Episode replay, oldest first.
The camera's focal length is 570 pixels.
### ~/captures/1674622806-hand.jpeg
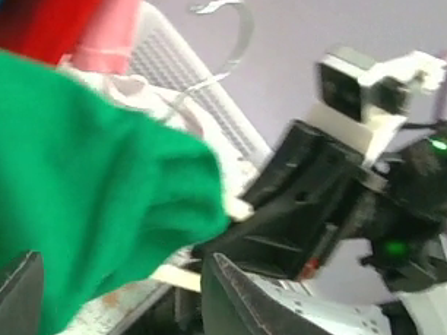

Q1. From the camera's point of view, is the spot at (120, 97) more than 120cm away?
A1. No

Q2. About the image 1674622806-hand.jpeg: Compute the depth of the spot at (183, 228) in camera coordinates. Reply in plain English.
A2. The camera is 27.5cm from the spot at (183, 228).

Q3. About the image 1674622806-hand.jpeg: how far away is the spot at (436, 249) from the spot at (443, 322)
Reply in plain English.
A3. ~14.7cm

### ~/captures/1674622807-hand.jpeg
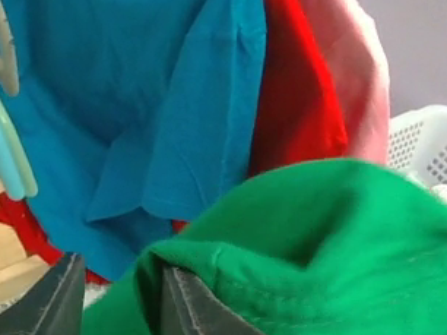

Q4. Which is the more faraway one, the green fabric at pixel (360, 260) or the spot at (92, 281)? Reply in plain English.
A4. That's the spot at (92, 281).

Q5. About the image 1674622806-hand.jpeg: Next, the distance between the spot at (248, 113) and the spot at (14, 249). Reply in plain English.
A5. Around 73.7cm, point to point.

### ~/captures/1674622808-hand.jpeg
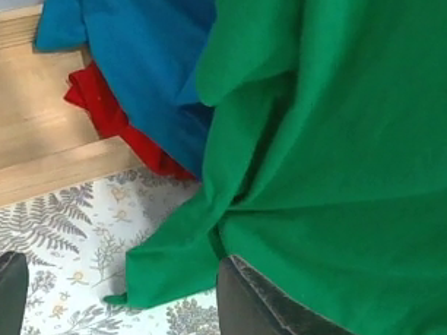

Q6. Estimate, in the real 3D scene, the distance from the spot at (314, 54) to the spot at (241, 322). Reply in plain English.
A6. They're about 29.1cm apart.

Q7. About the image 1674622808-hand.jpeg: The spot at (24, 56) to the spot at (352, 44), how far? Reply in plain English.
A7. Best guess: 46.9cm.

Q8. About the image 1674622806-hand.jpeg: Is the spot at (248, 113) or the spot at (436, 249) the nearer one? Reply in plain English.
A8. It's the spot at (436, 249).

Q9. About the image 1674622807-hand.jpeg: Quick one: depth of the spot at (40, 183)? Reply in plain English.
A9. 71.9cm, roughly.

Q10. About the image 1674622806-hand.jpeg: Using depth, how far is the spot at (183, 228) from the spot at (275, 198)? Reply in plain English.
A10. Roughly 13.5cm in a straight line.

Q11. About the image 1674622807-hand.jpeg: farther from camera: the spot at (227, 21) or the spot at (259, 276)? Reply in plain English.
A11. The spot at (227, 21), I'd say.

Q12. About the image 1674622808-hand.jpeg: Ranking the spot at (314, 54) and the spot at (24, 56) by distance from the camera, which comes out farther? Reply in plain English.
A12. Farther: the spot at (24, 56)

